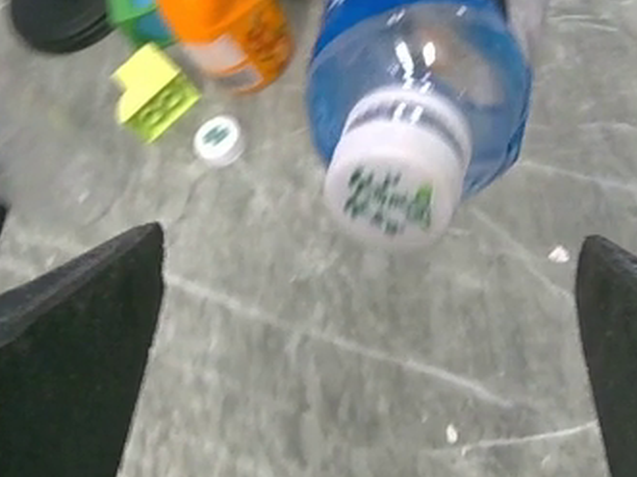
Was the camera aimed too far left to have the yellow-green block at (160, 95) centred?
No.

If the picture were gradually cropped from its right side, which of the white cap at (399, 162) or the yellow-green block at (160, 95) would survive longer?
The yellow-green block.

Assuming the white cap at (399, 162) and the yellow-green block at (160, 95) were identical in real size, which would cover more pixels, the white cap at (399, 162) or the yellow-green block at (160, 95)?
The white cap.

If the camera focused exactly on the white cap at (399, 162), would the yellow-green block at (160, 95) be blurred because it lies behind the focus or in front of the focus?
Behind the focus.

